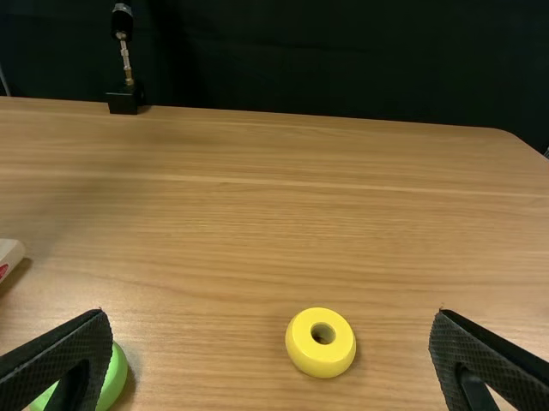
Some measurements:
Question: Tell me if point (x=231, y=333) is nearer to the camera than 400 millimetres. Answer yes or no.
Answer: Yes.

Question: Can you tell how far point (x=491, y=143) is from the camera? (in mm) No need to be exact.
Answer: 562

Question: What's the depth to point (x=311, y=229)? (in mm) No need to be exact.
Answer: 351

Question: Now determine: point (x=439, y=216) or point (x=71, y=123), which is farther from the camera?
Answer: point (x=71, y=123)

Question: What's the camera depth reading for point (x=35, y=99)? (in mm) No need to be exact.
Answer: 577

